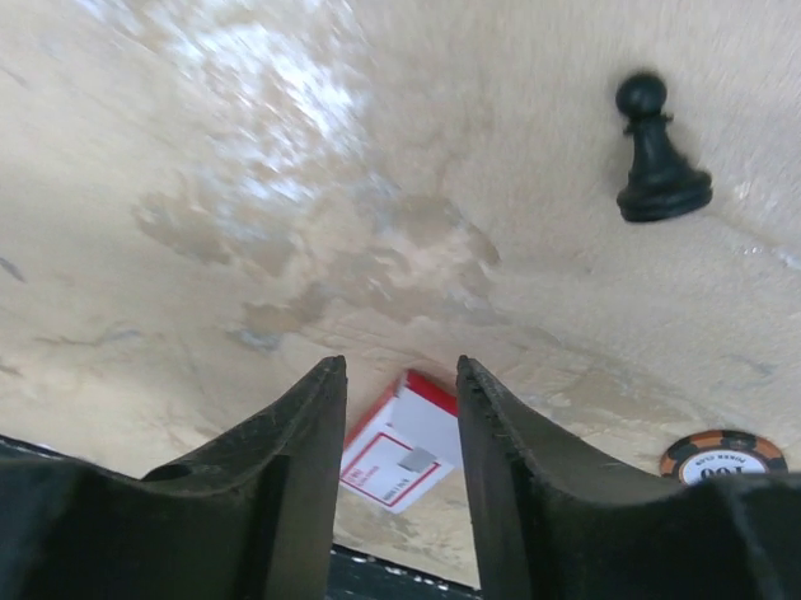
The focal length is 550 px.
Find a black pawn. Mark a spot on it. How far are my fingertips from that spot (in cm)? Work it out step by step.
Where the fingertips would meet: pixel (397, 400), depth ≈ 14.8 cm
Black pawn: pixel (669, 187), depth ≈ 12.5 cm
Ahead = object depth - fingertip depth = 12.5 - 14.8 = -2.3 cm
Right of the fingertips ≈ 6.2 cm
Down from the fingertips ≈ -5.2 cm
Total distance = sqrt(ahead^2 + right^2 + down^2) = sqrt((-2.3)^2 + 6.2^2 + (-5.2)^2) = 8.4 cm
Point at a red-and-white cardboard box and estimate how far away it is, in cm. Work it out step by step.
Pixel: (403, 441)
Edge pixels: (365, 413), (441, 478)
Span in pixels = sqrt((441 - 365)^2 + (478 - 413)^2) = 100 px
True span ≈ 4.0 cm
Distance from the camera = focal length * true span / span in pixels = 550 * 4.0 / 100 = 22.0 cm
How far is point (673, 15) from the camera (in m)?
0.119
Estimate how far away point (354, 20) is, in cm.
13.6
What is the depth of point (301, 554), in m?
0.085
